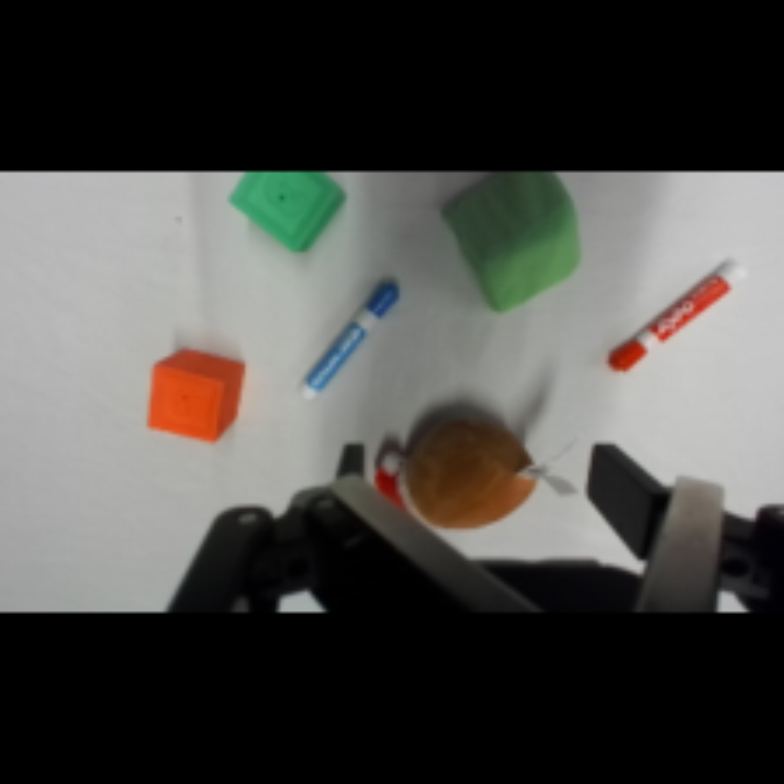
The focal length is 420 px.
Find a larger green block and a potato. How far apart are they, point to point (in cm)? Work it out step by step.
Larger green block: at (509, 239), depth ≈ 31.8 cm
Potato: at (467, 463), depth ≈ 33.2 cm
Gap in the image plane ≈ 17.4 cm
Depth gap = 33.2 − 31.8 = 1.4 cm
Distance = √(gap in the image plane² + depth gap²) = √(17.4² + 1.4²) = 17.5 cm
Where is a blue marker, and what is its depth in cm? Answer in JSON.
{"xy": [351, 337], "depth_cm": 35.5}
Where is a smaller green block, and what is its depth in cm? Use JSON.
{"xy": [288, 208], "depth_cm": 29.6}
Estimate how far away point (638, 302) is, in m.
0.368
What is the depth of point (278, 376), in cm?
38.2
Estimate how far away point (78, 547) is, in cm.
43.6
